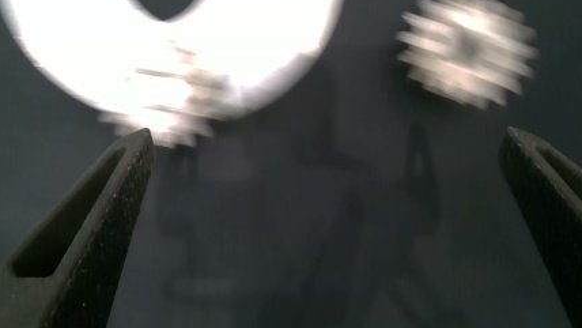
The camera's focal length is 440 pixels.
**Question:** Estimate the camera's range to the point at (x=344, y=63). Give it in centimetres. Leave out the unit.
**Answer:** 20.2

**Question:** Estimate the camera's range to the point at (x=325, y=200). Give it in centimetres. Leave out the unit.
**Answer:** 21.5

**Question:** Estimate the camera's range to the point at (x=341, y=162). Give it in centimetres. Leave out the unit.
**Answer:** 21.1

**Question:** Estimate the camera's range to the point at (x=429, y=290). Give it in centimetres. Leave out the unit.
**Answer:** 22.5

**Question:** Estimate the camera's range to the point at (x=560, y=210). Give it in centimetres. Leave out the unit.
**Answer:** 9.6

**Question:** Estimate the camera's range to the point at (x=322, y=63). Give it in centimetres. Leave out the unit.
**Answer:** 20.2

